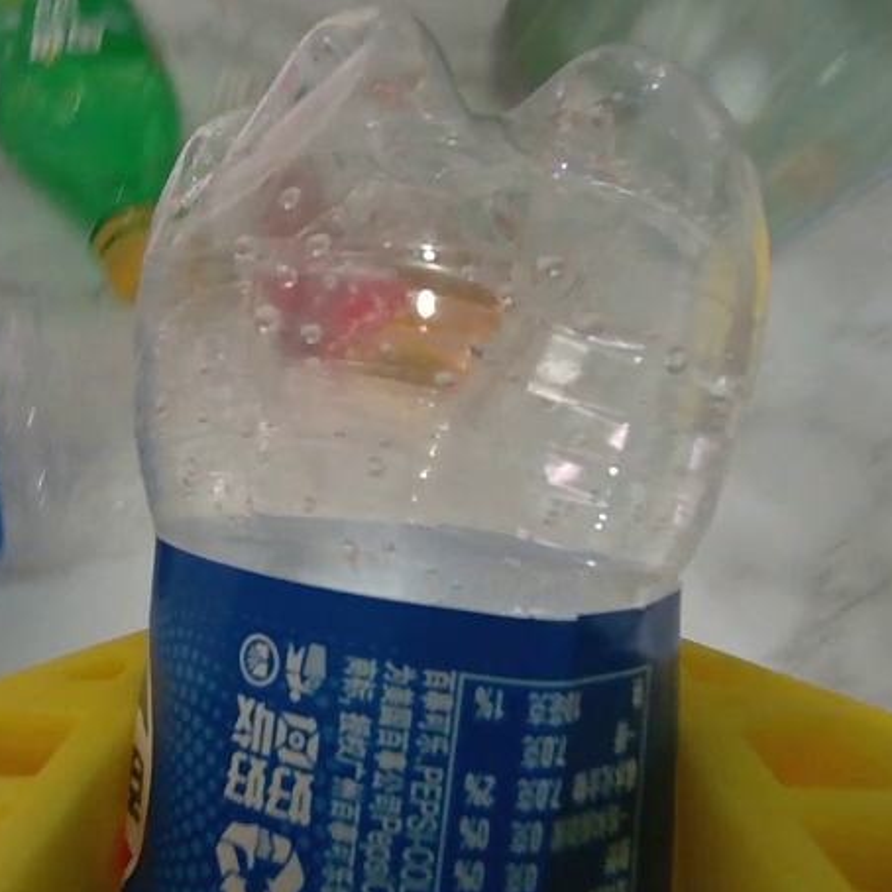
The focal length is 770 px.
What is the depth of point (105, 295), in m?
0.26
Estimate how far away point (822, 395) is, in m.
0.41
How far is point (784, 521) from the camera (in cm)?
34.8
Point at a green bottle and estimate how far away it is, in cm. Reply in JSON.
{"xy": [73, 83], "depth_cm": 22.8}
